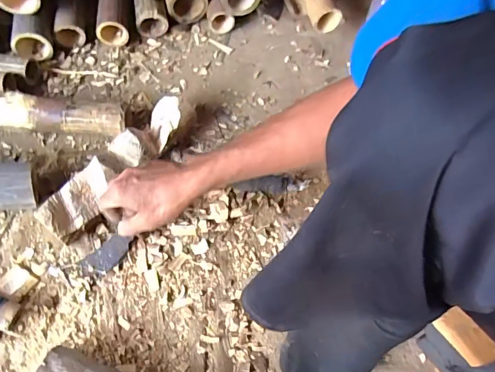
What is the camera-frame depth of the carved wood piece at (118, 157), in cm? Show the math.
Opposite edges: (46, 229), (180, 106)
True span parallel to the image plane: about 28.9 cm
Span in pixels = sqrt((180 - 46)^2 + (229 - 106)^2) = 182 px
Focal length: about 420 px
Distance = focal length * true span / span in pixels = 420 * 28.9 / 182 = 66.7 cm
